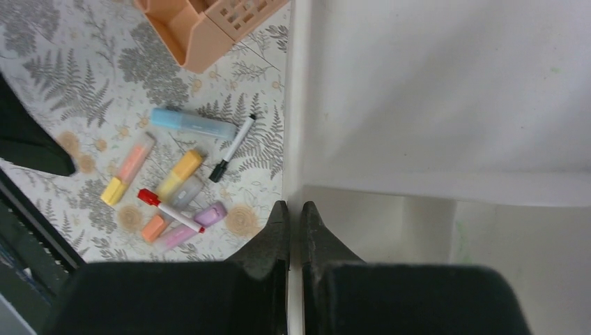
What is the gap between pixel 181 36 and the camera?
1.316ft

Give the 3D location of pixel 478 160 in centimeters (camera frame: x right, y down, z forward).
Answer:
(9.9, -0.6, 16.5)

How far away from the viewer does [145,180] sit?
434 millimetres

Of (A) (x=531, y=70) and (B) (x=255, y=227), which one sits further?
(B) (x=255, y=227)

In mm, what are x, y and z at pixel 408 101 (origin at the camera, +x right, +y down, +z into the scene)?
(58, -36, 158)

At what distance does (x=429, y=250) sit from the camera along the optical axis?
21.7 cm

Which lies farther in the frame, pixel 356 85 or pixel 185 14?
pixel 185 14

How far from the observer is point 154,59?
415 millimetres

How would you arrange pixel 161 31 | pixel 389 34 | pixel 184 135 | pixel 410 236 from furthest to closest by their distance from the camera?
1. pixel 184 135
2. pixel 161 31
3. pixel 410 236
4. pixel 389 34

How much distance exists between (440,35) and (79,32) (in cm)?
49.3

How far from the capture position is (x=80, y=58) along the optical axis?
432 millimetres

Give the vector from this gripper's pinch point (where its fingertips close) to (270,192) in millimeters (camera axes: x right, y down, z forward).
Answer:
(-36, 10, 257)

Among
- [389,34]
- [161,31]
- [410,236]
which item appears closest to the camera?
[389,34]

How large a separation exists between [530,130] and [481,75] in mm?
41

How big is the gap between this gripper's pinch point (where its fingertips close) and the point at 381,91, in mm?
74

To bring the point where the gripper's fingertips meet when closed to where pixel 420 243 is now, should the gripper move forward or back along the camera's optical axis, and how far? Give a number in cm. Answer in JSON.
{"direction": "forward", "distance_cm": 7.0}

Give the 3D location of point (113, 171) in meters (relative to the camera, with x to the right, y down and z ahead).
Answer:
(-0.272, 0.001, 0.440)

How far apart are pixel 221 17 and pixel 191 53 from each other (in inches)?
2.20

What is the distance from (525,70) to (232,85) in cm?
32.7

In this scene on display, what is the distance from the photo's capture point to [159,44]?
41.2cm

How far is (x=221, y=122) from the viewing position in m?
0.397

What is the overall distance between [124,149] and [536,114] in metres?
0.469

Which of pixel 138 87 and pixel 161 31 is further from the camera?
pixel 138 87

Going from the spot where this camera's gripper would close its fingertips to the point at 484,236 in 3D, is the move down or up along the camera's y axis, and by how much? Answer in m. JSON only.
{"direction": "down", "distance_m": 0.026}

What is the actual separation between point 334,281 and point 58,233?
58.5 centimetres

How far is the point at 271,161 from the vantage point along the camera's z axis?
40.2 cm

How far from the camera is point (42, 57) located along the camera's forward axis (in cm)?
44.1
